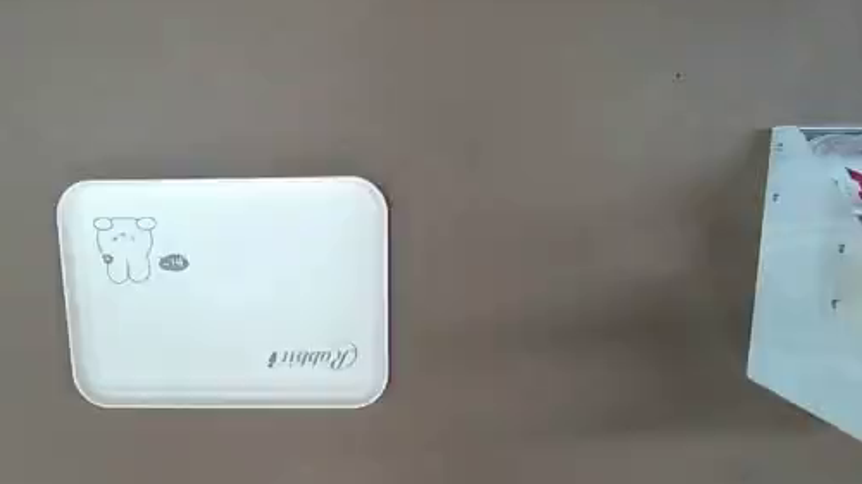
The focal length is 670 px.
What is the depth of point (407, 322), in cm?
64.3
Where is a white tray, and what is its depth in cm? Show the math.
Pixel: (219, 293)
Opposite edges: (64, 292), (387, 292)
Size in pixels = 387 − 64 = 323 px
True size ≈ 31.1 cm
Distance = focal length × true size ÷ size in pixels = 670 × 31.1 ÷ 323 = 64.5 cm
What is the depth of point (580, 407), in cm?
65.6
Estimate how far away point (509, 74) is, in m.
0.596
